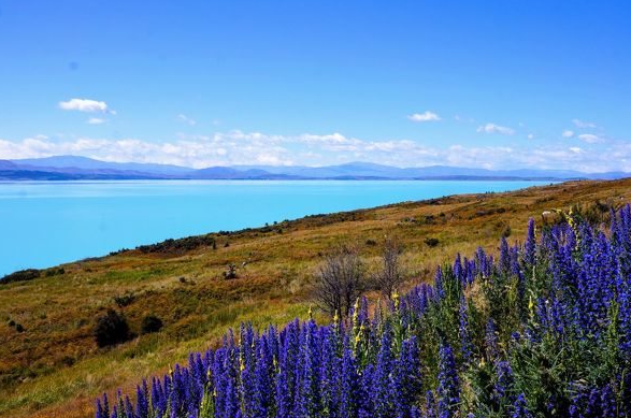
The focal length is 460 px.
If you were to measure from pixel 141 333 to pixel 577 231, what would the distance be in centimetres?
2085

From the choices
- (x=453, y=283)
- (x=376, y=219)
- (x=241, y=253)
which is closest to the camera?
(x=453, y=283)

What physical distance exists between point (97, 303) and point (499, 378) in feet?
92.2

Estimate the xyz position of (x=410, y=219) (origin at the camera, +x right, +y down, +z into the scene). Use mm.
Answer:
(10441, 1208, 50436)

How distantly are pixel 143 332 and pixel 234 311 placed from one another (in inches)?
179

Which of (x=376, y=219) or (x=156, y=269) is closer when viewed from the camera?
(x=156, y=269)

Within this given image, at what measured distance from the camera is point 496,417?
142 inches

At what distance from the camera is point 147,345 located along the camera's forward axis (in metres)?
20.9

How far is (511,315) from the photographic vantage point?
6.50 m

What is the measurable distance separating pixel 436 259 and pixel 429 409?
1920cm

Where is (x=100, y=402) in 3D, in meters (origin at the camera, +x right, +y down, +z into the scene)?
(-3.36, 3.03, 7.24)

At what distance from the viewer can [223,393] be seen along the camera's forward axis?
18.3 feet

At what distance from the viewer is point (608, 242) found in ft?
21.5

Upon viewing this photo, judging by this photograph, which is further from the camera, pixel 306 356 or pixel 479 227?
pixel 479 227

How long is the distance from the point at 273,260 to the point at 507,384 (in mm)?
32335

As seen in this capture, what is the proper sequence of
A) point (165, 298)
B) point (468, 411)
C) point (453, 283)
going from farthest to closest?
1. point (165, 298)
2. point (453, 283)
3. point (468, 411)

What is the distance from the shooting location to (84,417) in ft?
36.1

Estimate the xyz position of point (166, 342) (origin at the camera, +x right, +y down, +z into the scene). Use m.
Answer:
(-6.79, 6.07, 21.04)

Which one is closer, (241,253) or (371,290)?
(371,290)

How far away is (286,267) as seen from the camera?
32.2 m

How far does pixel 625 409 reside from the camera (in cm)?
349

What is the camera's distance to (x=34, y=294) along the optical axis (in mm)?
32482

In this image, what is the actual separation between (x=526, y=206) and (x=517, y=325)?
4064 centimetres
